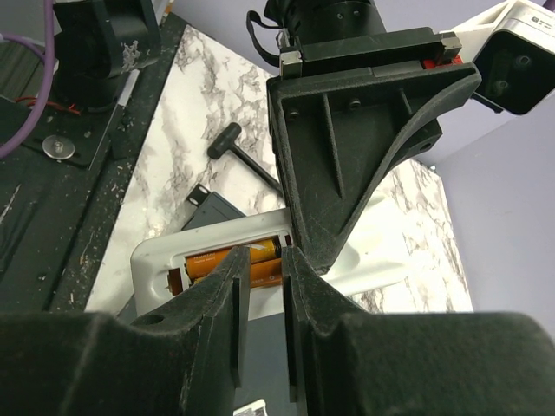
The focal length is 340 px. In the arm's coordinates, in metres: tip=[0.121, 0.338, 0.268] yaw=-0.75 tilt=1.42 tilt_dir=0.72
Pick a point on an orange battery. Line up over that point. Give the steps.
Orange battery: pixel (264, 250)
Spot straight below the gripper: (257, 259)
Offset right in the picture ≈ 0.003 m
Offset up in the picture ≈ 0.006 m
Picture right, in the arm's axes = (cos(yaw), sin(yaw)) = (cos(-0.75), sin(-0.75)) = (0.732, -0.682)
Picture up, in the arm's axes = (-sin(yaw), cos(yaw)) = (0.682, 0.732)
Move = offset right × picture right + offset up × picture up = 0.003 × (0.732, -0.682) + 0.006 × (0.682, 0.732) = (0.006, 0.002) m
Goal = tip + move = (0.121, 0.338) + (0.006, 0.002) = (0.127, 0.340) m
Distance to move = √(0.006² + 0.002²) = 0.006 m
Lined up before moving (within 0.02 m)? 0.006 < 0.02, so yes
